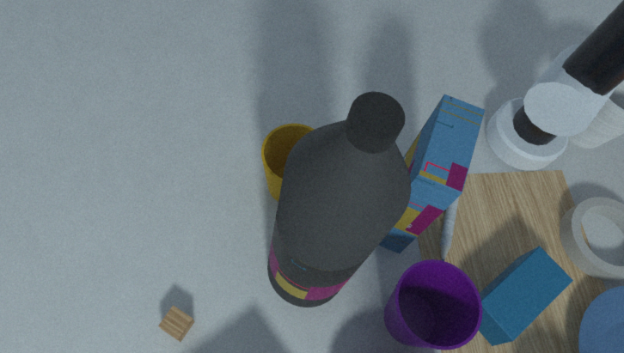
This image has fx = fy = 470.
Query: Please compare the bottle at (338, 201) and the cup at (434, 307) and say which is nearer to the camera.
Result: bottle
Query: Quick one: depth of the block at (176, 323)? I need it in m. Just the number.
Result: 0.464
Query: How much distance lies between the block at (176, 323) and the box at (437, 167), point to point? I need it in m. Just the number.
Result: 0.291
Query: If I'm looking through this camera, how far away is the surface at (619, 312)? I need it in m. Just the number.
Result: 0.548
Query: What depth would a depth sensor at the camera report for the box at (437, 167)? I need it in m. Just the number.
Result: 0.404
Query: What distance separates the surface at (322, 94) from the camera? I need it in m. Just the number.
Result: 0.639
